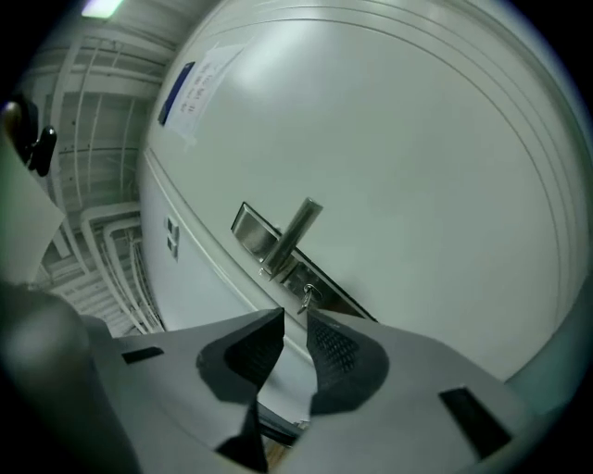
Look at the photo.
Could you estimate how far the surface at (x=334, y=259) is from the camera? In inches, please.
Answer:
Around 8.3 inches.
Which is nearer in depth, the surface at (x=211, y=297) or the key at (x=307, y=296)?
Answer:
The key at (x=307, y=296).
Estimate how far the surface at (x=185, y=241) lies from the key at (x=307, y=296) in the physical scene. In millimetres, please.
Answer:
Around 491 millimetres.
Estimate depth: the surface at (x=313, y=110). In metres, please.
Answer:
Around 0.167 metres.
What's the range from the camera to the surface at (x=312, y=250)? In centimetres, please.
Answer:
Around 22.1 centimetres.
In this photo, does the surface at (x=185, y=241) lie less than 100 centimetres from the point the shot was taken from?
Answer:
Yes.
